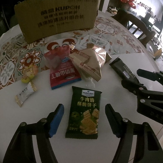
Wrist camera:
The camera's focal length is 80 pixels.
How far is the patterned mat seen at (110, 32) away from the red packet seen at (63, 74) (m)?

0.235m

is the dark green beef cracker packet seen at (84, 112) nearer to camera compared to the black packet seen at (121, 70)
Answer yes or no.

yes

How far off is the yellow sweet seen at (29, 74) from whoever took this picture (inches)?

4.9in

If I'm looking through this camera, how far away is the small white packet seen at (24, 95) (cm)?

11.6cm

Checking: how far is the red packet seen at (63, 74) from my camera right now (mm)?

132mm

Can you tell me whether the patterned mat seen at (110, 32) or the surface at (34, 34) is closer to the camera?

the surface at (34, 34)

